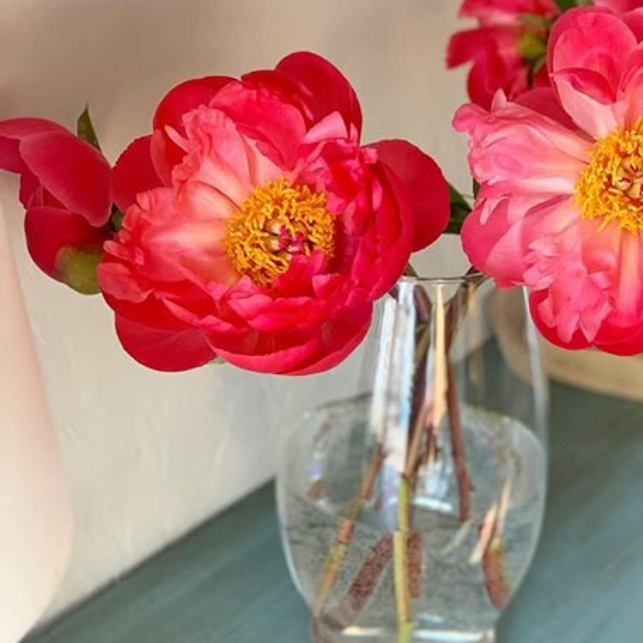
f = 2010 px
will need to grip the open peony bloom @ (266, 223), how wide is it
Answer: 14.9 centimetres.
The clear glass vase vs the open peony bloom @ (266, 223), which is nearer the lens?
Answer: The open peony bloom.
